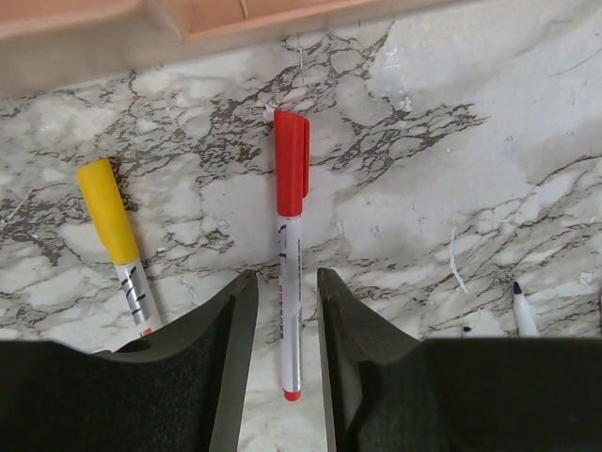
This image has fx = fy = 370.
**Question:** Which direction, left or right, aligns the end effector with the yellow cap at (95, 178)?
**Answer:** It's left for the yellow cap at (95, 178).

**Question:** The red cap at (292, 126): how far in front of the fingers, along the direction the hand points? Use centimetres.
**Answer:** Around 3.8 cm forward.

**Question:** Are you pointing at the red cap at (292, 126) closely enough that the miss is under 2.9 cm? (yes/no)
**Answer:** no

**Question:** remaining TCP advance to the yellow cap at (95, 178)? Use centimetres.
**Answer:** The yellow cap at (95, 178): 2.0 cm.

